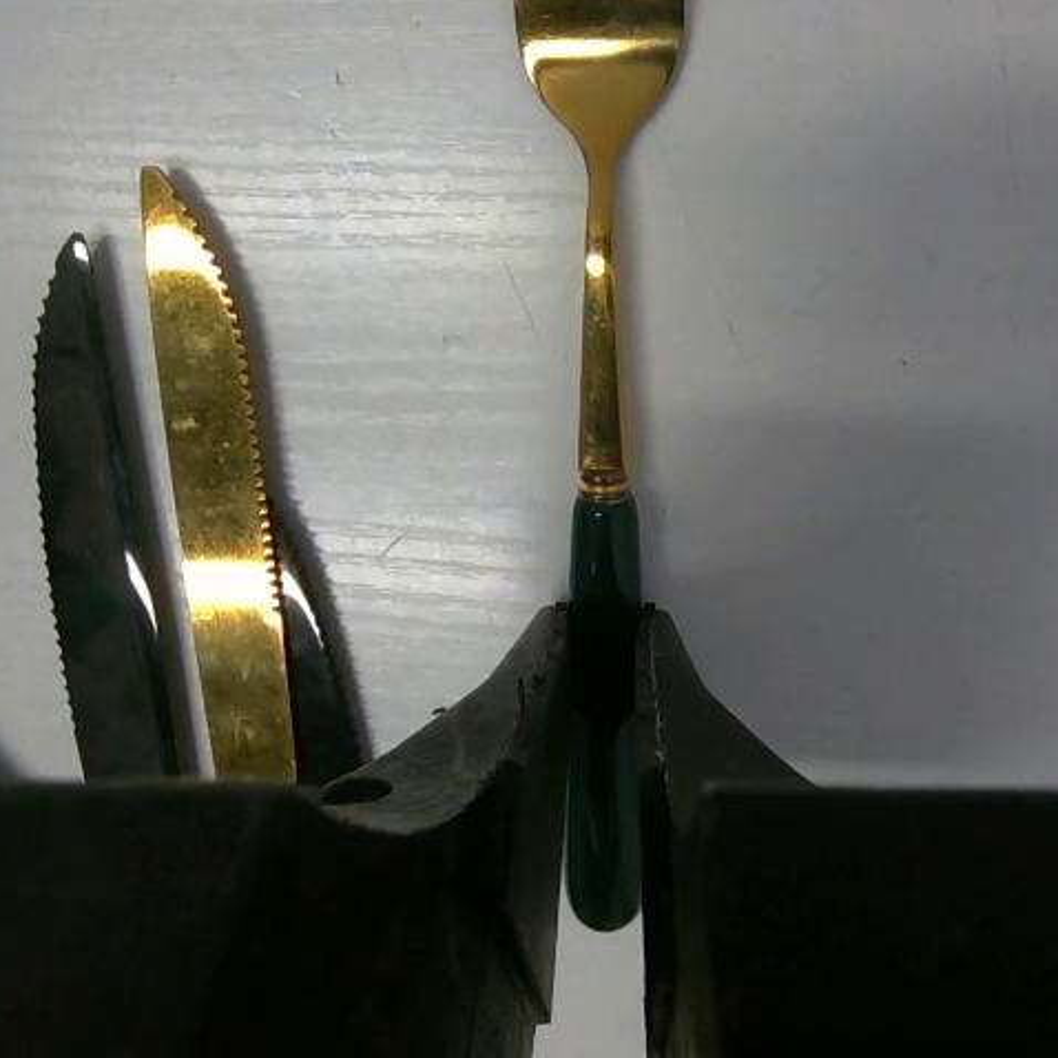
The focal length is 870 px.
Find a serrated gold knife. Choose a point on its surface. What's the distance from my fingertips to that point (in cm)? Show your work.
Where the fingertips would meet: pixel (606, 630), depth: about 14.9 cm
Serrated gold knife: pixel (204, 370), depth: about 13.5 cm
Ahead = object depth - fingertip depth = 13.5 - 14.9 = -1.4 cm
Right of the fingertips: about -6.2 cm
Down from the fingertips: about -4.2 cm
Total distance = sqrt(ahead^2 + right^2 + down^2) = sqrt((-1.4)^2 + (-6.2)^2 + (-4.2)^2) = 7.6 cm
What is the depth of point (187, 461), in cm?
13.9
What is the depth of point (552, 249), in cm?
13.0
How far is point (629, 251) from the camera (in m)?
0.130
